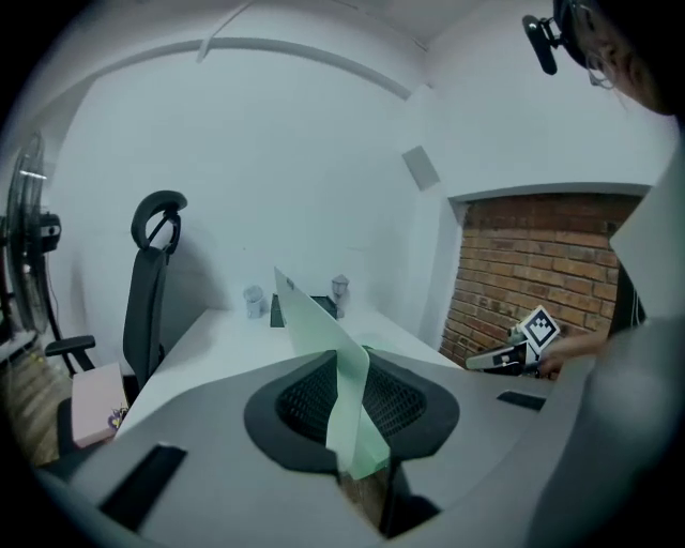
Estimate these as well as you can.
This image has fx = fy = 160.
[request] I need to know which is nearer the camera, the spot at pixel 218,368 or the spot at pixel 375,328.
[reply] the spot at pixel 218,368
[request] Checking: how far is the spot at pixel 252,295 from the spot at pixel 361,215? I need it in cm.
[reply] about 57cm
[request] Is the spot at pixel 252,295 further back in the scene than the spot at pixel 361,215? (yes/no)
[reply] no
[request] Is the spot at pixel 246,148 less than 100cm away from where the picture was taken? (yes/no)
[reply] yes
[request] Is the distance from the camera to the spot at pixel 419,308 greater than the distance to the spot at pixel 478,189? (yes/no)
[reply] yes
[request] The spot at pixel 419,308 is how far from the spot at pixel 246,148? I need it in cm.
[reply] about 108cm
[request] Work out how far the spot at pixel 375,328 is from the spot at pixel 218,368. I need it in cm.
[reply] about 55cm
